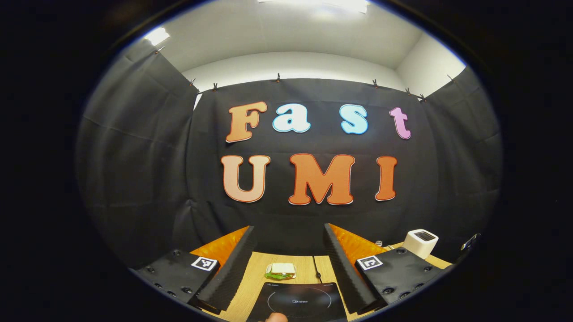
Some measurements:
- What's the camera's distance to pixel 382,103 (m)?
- About 0.782 m.
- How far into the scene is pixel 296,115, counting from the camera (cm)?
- I'd say 85.3 cm.
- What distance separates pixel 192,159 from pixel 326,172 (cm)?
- Looks like 86.8 cm.
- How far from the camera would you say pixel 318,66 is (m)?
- It's 1.192 m away.
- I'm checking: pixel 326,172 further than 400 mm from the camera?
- yep
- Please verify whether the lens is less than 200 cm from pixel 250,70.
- yep
